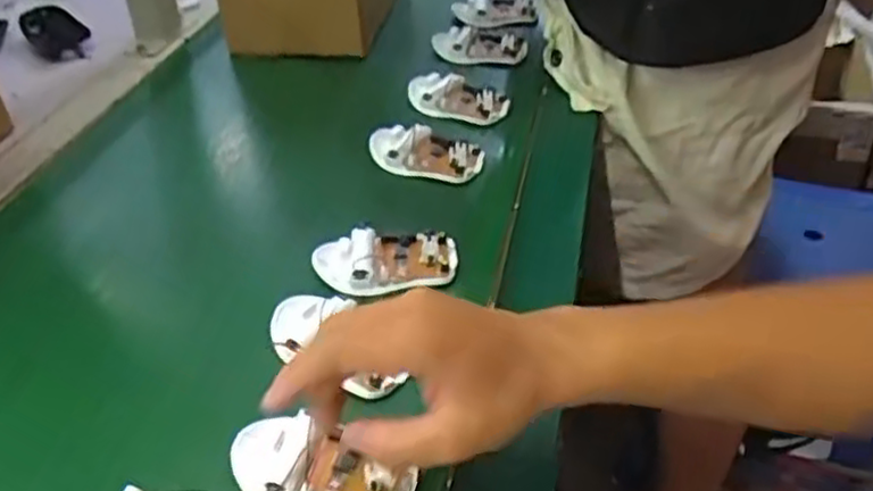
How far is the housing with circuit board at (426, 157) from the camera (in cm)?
65.0
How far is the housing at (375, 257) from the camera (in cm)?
54.3
